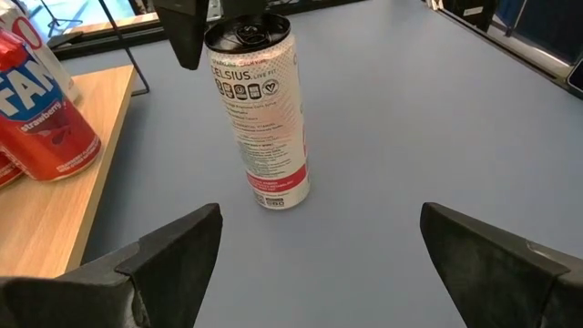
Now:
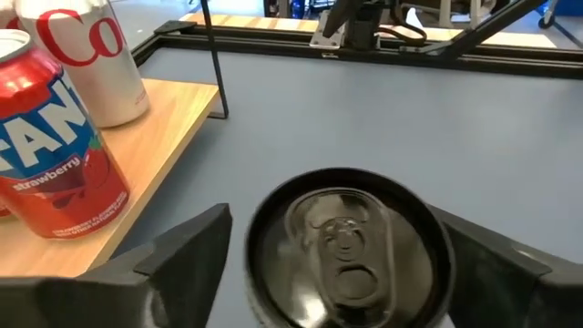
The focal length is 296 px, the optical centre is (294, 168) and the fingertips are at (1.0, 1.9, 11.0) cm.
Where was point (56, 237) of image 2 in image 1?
[58, 175]
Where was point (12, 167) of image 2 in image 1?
[18, 110]
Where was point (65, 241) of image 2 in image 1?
[66, 177]
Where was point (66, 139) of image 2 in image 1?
[47, 87]
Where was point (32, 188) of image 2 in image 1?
[35, 127]
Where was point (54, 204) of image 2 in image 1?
[53, 140]
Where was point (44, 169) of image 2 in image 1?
[39, 110]
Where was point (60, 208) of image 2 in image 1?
[58, 143]
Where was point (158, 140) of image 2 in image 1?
[101, 111]
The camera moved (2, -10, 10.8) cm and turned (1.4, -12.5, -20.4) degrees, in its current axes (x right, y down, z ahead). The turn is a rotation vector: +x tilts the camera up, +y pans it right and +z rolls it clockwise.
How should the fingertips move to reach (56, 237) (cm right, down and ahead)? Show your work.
Same point in image 1: (58, 175)
Lens distortion: small
Without the rotation = (58, 175) rotated by (-1.4, 12.5, 20.4) degrees = (158, 119)
Parallax in y = 119 - 237 = -118 px
Pixels from centre = 119 - 168 = -49 px
Depth = (focal length * move down - pixels from centre * move ahead) / parallax = (296 * (-10) - (-49) * 10.8) / (-118) = (-2960 - (-529.2)) / (-118) = -2430.8 / (-118) = 20.6 cm
Right of the camera ≈ -16.8 cm
Down from the camera ≈ 4.9 cm
Offset = (right, down, depth) - fingertips = (-16.8, 4.9, 20.6) - (1.0, 1.9, 11.0) = (-17.8, 3.0, 9.6) cm
Would the fingertips close on that exact spot? no
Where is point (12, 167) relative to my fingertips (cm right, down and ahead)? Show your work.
Same point in image 1: (18, 110)
Lens distortion: small
Without the rotation = (18, 110) rotated by (-1.4, 12.5, 20.4) degrees = (149, 57)
Parallax in x = 149 - 12 = 137 px
Pixels from centre = 149 - 294 = -145 px
Depth = (focal length * move right - pixels from centre * move ahead) / parallax = (296 * 2 - (-145) * 10.8) / 137 = (592 - (-1566)) / 137 = 2158 / 137 = 15.8 cm
Right of the camera ≈ -15.3 cm
Down from the camera ≈ -0.1 cm
Offset = (right, down, depth) - fingertips = (-15.3, -0.1, 15.8) - (1.0, 1.9, 11.0) = (-16.3, -2.0, 4.8) cm
Would the fingertips close on that exact spot? no
